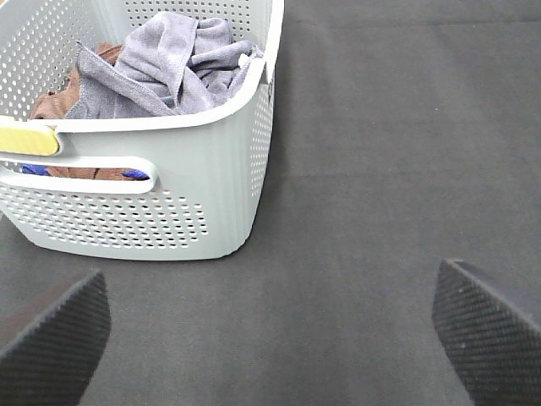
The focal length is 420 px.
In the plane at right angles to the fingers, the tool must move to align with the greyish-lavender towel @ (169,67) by 4 in left and 1 in up.
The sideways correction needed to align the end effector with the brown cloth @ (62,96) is 9 in left.
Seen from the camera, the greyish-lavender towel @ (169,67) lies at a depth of 18 in.
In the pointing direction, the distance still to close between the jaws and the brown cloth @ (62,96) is 15 in.
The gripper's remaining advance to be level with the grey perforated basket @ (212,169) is 7 in.
